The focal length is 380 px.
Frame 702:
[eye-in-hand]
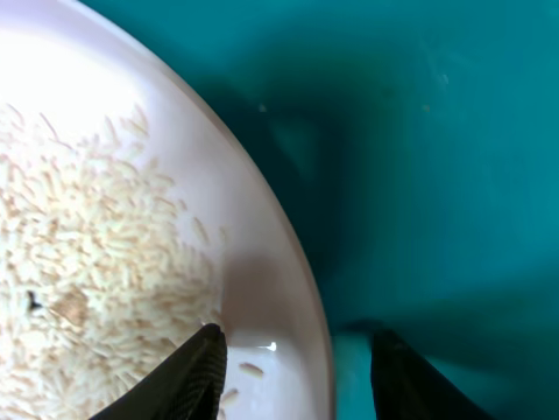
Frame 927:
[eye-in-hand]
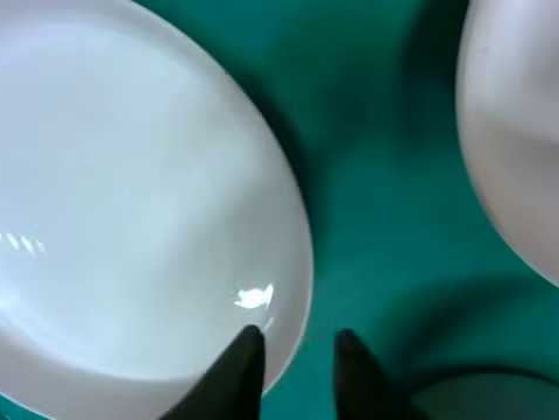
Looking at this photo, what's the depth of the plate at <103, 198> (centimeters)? 16.2 cm.
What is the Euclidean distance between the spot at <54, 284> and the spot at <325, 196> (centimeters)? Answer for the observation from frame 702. 7.2 cm.
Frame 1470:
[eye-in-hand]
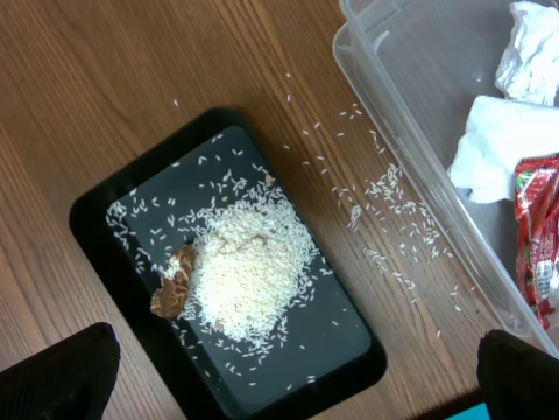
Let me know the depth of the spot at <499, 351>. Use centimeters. 8.4 cm.
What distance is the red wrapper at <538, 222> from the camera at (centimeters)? 28.5 cm.
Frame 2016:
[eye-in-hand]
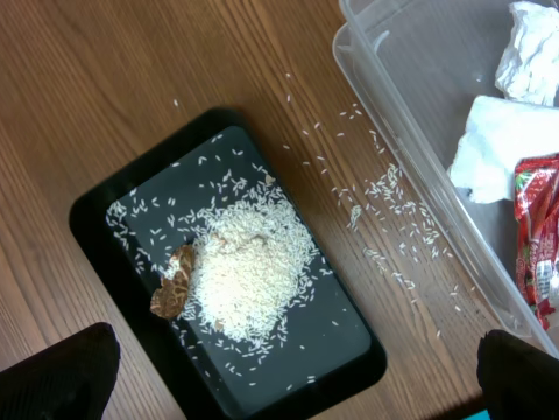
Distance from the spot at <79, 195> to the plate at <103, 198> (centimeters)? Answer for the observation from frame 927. 1.1 cm.
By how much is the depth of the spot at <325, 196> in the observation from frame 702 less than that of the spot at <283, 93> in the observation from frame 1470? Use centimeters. 25.5 cm.
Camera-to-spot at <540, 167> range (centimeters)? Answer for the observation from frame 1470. 28.5 cm.
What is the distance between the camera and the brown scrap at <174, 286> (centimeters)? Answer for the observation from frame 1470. 35.5 cm.
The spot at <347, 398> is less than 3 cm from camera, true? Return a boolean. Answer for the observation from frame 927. False
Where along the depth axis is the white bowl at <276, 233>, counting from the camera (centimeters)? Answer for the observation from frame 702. 9.2 cm.
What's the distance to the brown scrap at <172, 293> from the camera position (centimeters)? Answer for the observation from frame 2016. 35.4 cm.
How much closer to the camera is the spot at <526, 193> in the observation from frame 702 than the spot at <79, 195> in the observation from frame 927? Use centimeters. 7.8 cm.
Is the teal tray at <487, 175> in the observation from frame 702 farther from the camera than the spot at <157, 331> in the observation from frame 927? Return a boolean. False
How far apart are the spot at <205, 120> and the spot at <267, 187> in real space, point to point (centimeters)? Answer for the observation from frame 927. 3.3 cm.
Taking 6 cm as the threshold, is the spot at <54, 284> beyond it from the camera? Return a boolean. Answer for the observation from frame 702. True
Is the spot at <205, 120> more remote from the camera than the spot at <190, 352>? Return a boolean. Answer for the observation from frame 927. False
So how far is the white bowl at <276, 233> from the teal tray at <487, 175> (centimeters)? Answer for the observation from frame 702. 5.2 cm.
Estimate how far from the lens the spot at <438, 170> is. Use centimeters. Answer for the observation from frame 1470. 24.8 cm.
